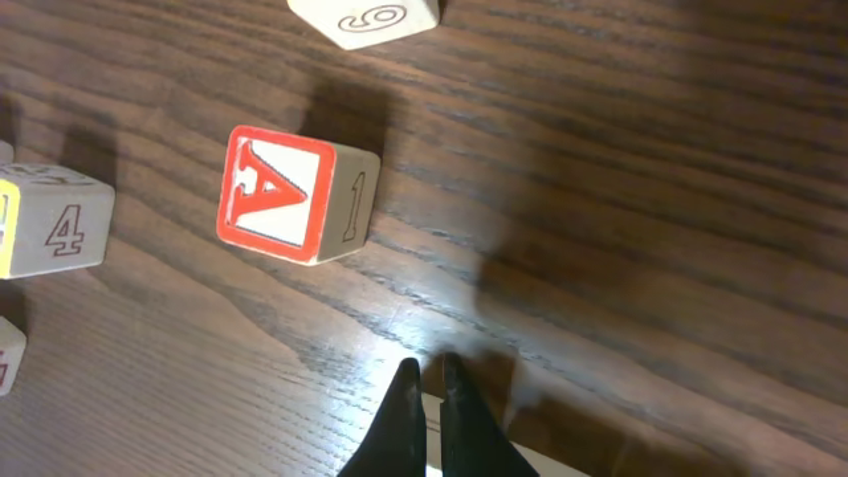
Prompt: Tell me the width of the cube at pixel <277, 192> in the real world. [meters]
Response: approx. 0.040 metres

